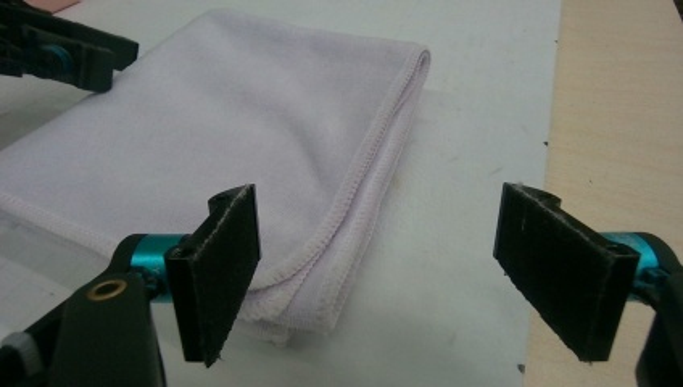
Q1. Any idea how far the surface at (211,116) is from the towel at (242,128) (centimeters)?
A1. My estimate is 2.0 centimeters.

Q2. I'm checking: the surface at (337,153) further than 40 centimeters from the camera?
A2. no

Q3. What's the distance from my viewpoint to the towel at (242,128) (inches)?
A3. Estimated at 7.2 inches.

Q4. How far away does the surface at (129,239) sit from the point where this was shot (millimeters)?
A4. The surface at (129,239) sits about 80 millimeters away.

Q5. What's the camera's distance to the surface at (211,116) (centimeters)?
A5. 18.9 centimeters.

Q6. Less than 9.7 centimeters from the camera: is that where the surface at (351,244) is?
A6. no

